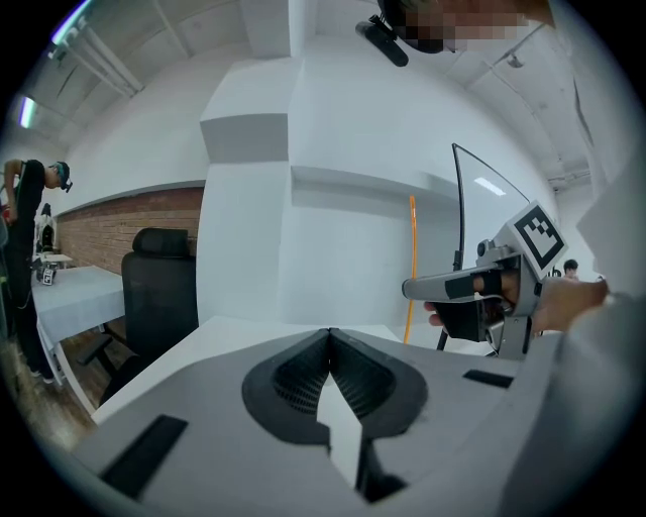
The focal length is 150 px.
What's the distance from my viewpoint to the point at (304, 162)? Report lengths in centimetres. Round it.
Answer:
Approximately 63 centimetres.
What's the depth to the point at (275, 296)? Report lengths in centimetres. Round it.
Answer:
Approximately 61 centimetres.
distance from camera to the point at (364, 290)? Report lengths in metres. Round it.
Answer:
Approximately 0.84 metres.
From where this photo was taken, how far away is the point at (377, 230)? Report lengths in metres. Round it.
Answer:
Approximately 0.84 metres.
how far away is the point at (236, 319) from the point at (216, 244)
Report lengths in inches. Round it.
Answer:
Approximately 13 inches.
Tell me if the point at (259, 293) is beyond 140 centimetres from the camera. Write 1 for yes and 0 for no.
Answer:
0
